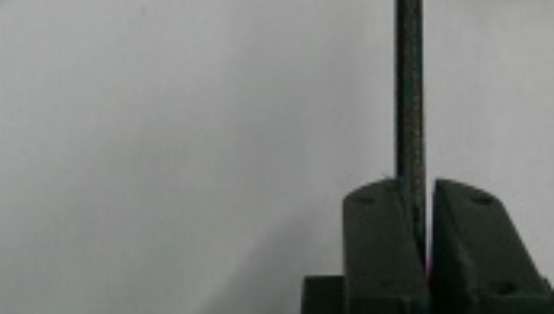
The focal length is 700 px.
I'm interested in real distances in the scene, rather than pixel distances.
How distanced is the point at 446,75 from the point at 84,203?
8.6 cm

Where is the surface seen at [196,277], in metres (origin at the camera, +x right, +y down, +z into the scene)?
(-0.015, 0.024, 0.139)

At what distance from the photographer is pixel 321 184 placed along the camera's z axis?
15.0 centimetres

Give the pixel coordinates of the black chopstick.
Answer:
(411,4)

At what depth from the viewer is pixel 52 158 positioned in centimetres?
15.2

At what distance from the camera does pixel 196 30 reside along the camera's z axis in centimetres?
16.9

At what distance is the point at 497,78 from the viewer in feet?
0.539

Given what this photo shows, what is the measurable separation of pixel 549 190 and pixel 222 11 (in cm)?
8.8

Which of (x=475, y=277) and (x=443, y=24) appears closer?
(x=475, y=277)

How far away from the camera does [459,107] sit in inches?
6.30

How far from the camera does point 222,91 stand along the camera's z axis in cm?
16.1

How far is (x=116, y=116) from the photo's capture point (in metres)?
0.157

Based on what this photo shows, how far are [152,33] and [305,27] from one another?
36 mm

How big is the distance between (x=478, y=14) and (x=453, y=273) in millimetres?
108

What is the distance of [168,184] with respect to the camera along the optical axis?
5.87 inches

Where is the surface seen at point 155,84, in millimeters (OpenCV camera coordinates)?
(-27, -16, 161)

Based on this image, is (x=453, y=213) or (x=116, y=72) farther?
(x=116, y=72)

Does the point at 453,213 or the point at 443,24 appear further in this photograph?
the point at 443,24
